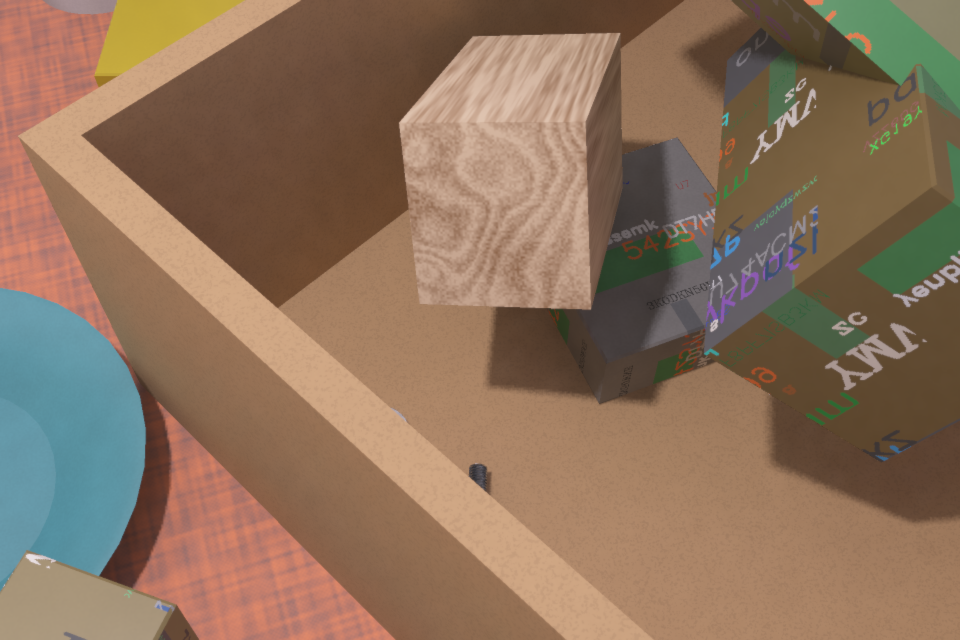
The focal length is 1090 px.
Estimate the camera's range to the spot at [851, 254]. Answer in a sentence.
The spot at [851, 254] sits 24.7 centimetres from the camera.
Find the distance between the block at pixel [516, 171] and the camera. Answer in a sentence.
The block at pixel [516, 171] lies at roughly 28.6 centimetres from the camera.
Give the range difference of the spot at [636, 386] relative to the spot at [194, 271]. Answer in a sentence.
The spot at [636, 386] is farther from the camera than the spot at [194, 271] by 11.5 centimetres.
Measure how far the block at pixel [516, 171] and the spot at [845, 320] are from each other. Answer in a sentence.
The distance of the block at pixel [516, 171] from the spot at [845, 320] is about 9.1 centimetres.
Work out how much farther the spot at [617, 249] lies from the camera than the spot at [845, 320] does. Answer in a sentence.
How much farther the spot at [617, 249] is than the spot at [845, 320] from the camera: 10.8 centimetres.
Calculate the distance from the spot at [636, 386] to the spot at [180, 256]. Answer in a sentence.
The distance from the spot at [636, 386] to the spot at [180, 256] is 17.0 centimetres.
